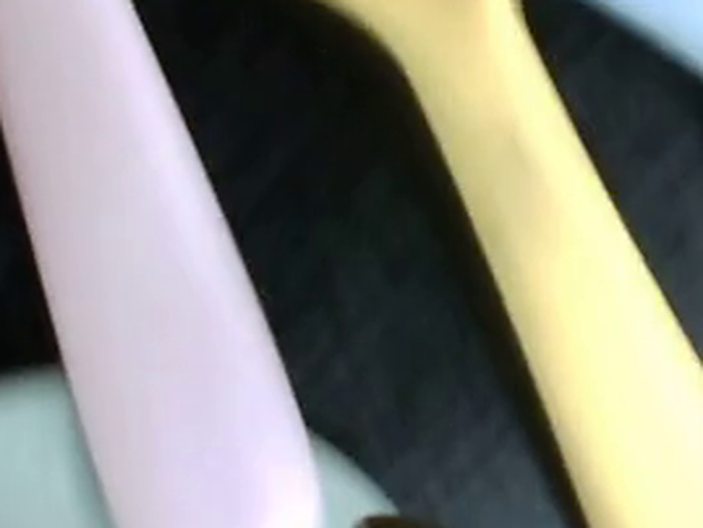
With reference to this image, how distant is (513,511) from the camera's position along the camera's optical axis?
0.200 meters

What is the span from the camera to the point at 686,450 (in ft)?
0.630

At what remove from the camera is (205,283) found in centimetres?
18.1

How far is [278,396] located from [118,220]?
0.094 feet

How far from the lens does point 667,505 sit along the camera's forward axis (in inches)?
7.59

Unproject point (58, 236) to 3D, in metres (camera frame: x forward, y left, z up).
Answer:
(0.181, 0.034, 0.003)

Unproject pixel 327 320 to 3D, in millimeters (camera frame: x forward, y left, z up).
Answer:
(194, 3, -7)

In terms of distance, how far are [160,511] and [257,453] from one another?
1.3 centimetres

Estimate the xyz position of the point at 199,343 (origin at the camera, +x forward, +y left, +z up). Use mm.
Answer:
(182, 17, -9)

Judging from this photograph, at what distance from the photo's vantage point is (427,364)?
19.6 centimetres

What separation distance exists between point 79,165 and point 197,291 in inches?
0.78

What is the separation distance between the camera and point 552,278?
0.187 m

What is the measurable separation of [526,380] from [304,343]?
0.027 meters

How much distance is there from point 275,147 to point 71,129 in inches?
1.00

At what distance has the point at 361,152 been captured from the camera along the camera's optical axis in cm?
19.1

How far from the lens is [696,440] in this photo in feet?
0.630

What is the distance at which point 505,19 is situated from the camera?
18.3 centimetres
